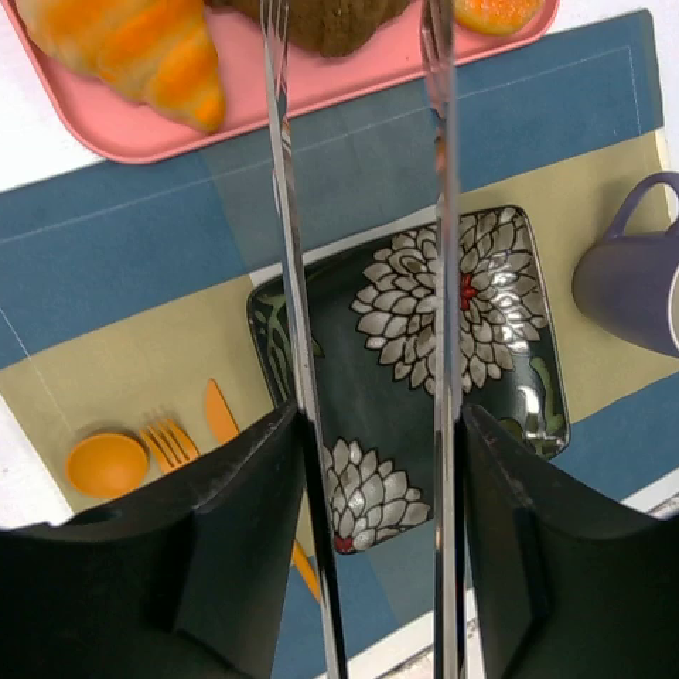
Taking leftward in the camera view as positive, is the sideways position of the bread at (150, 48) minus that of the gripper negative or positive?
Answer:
positive
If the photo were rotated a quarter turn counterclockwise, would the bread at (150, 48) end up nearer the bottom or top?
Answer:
bottom
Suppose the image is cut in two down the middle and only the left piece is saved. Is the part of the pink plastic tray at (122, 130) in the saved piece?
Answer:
yes
